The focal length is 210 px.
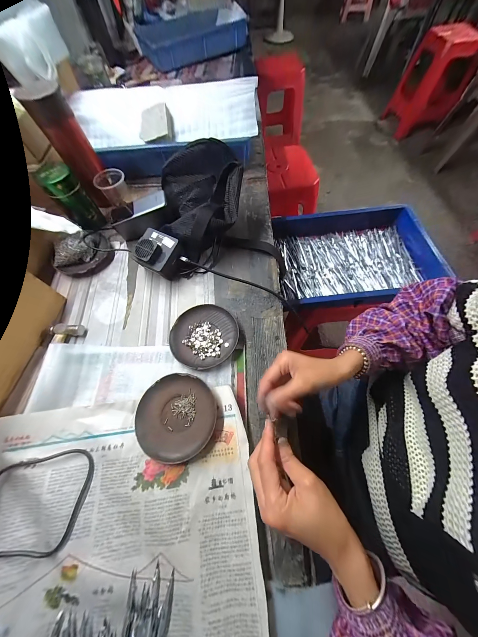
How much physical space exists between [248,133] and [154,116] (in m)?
0.217

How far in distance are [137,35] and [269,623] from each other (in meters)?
1.604

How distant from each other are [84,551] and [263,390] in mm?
291

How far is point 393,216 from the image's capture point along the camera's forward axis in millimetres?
623

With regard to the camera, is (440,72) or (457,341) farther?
(440,72)

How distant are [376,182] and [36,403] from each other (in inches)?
72.53

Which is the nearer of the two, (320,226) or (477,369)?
(477,369)

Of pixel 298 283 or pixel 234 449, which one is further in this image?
pixel 298 283

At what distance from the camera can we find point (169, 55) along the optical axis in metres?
0.819

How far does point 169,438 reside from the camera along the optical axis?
30.8 cm

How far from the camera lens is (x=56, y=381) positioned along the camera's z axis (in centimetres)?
33.4

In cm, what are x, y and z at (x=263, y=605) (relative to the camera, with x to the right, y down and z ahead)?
(2.6, 31.5, 23.4)

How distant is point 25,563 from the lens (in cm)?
25.2

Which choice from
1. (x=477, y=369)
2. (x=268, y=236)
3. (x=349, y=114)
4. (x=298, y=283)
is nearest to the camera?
(x=477, y=369)

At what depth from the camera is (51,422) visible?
0.309 metres

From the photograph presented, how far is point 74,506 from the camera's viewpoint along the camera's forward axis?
0.909ft

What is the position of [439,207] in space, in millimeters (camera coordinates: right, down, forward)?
(1197, -665, 1271)

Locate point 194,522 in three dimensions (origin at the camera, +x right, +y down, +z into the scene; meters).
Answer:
(-0.056, 0.259, 0.269)

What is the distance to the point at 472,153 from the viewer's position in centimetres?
122.3

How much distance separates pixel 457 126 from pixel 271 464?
2083mm

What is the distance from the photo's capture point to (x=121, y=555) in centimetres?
25.8

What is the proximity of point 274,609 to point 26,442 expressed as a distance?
0.372 meters

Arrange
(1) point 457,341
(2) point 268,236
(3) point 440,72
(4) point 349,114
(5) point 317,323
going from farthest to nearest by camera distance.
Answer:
1. (4) point 349,114
2. (3) point 440,72
3. (5) point 317,323
4. (2) point 268,236
5. (1) point 457,341
